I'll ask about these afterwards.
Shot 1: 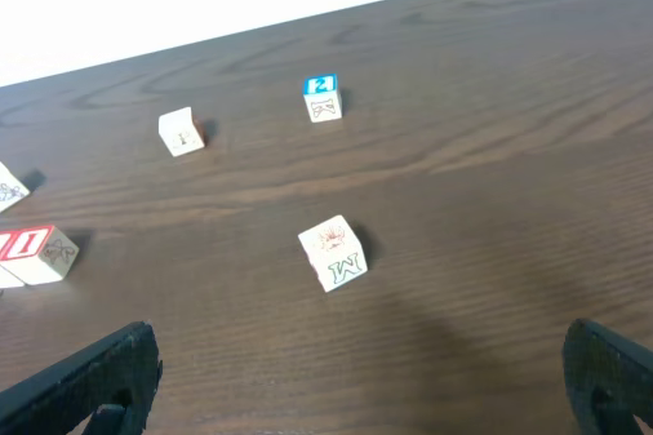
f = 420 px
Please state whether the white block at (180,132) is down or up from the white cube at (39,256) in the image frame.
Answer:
up
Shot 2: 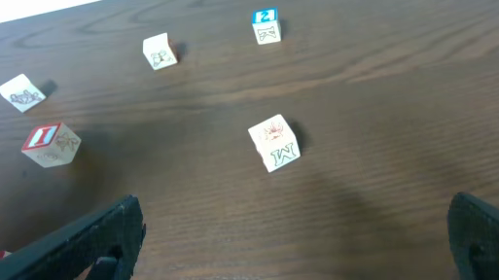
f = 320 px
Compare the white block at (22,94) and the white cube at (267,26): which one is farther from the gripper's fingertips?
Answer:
the white block
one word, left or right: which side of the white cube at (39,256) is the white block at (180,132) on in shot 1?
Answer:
right
